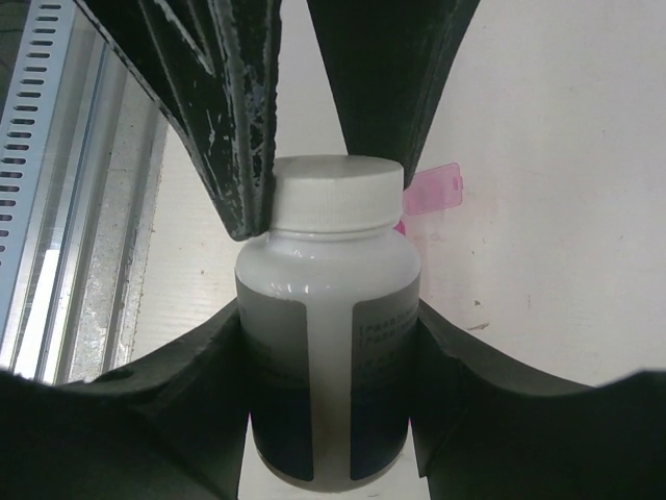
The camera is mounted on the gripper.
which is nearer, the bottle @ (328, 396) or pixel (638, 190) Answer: bottle @ (328, 396)
